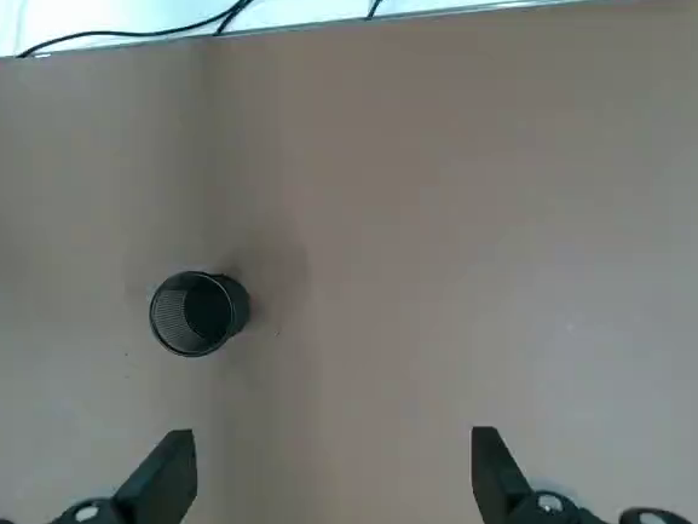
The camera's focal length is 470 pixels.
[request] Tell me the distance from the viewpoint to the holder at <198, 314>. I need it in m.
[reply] 0.583 metres
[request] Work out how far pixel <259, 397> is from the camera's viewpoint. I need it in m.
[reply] 0.582 metres
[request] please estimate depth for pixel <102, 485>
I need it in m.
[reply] 0.582 metres
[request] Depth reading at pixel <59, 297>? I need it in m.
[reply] 0.592 metres
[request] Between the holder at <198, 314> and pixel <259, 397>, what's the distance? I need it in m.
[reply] 0.128 metres
